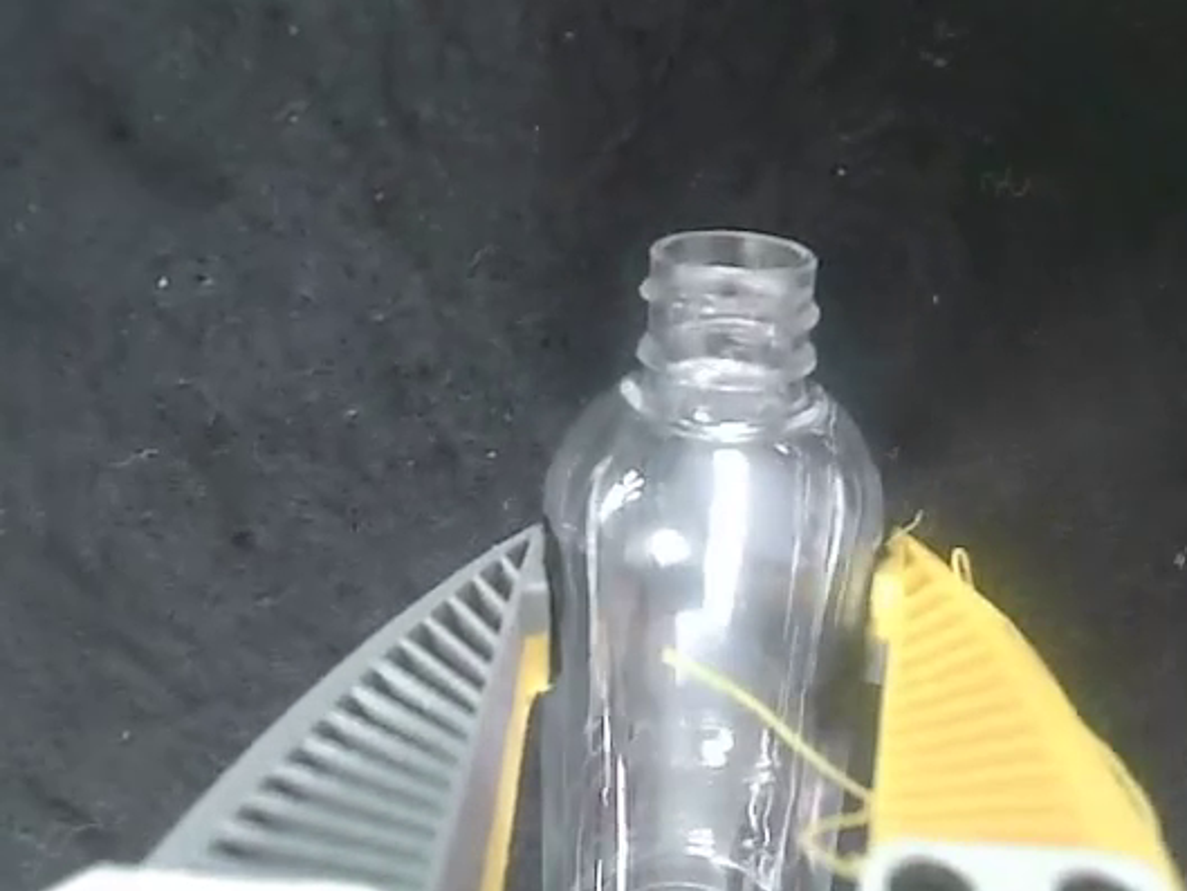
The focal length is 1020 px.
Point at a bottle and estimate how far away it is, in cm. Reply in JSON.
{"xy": [710, 494], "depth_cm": 11.2}
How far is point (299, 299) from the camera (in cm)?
13.1
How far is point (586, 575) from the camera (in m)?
0.12
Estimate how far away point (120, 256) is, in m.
0.13
